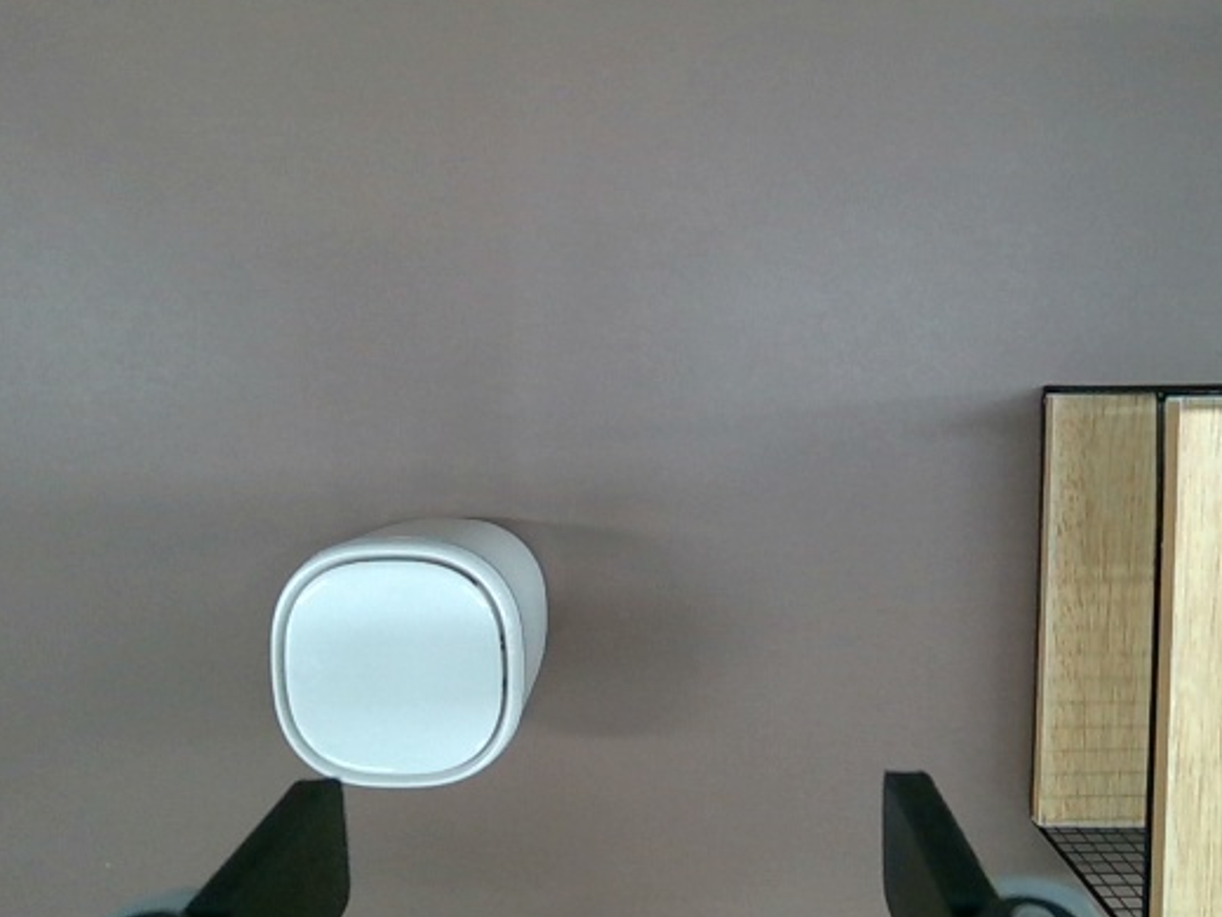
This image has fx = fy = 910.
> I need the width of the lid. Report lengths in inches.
4.7
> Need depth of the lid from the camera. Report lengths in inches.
18.7
